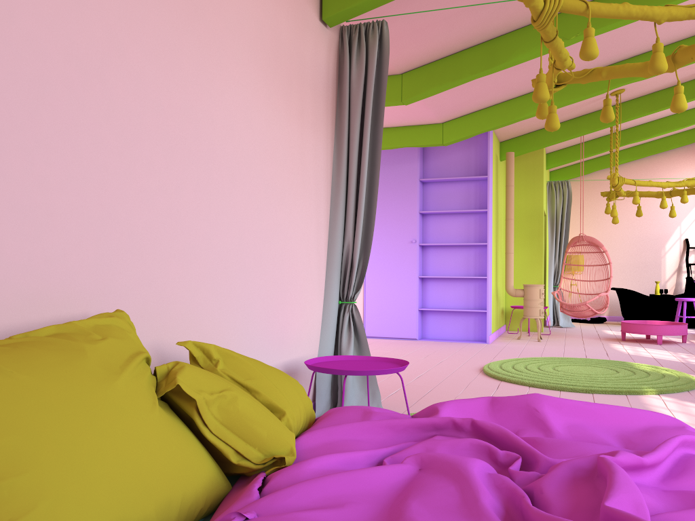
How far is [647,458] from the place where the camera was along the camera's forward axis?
162cm

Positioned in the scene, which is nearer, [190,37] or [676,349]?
[190,37]

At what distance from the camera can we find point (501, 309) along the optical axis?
9.94 meters

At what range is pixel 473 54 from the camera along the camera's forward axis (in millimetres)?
5684

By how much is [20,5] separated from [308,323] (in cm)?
247

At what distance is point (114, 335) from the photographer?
1.82 meters

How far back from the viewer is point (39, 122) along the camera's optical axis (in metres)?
1.92

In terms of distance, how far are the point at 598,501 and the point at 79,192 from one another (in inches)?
72.8

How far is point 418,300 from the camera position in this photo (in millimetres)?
8732

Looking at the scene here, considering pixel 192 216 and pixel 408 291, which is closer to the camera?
pixel 192 216

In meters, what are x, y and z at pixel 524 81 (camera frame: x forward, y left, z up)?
(7.01, -2.06, 2.16)

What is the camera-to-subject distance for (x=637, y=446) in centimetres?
210

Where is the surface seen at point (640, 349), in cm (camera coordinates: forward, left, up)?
(789, -384, -108)

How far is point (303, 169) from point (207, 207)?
3.67 ft

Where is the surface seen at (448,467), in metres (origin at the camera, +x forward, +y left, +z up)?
(1.65, -0.28, -0.55)

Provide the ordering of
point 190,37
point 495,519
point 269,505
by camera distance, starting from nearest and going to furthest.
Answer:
point 495,519 → point 269,505 → point 190,37

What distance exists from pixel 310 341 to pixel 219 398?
2.07 meters

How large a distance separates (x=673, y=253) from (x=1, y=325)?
13.2 meters

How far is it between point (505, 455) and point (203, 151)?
1854 millimetres

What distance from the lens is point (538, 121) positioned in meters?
8.89

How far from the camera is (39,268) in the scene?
1.92 m

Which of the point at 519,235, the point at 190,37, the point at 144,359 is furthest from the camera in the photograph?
the point at 519,235
